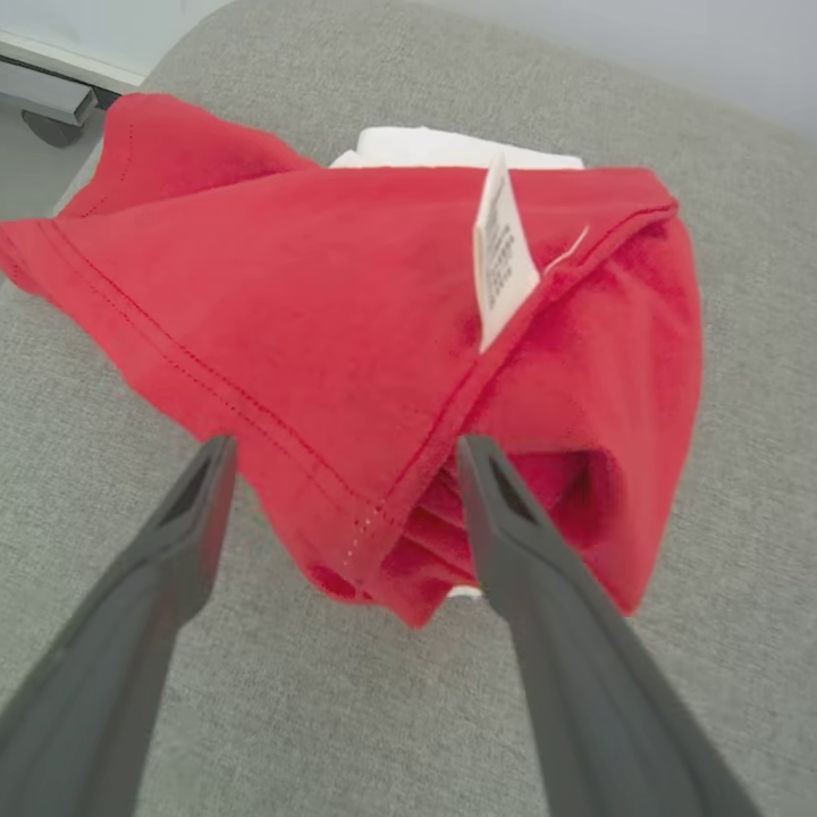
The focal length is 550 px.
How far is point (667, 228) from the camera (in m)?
0.146
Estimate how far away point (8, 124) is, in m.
0.662
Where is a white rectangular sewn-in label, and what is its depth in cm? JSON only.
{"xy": [507, 276], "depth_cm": 11.0}
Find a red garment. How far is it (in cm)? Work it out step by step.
Location: (260, 274)
Edge pixels: (85, 329), (693, 423)
Size in the image = sqrt((693 - 85)**2 + (423 - 329)**2) = 615 px
Actual size ~ 17.1 cm
Depth = focal length * actual size / size in the image = 550 * 17.1 / 615 = 15.3 cm
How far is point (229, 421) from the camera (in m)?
0.138
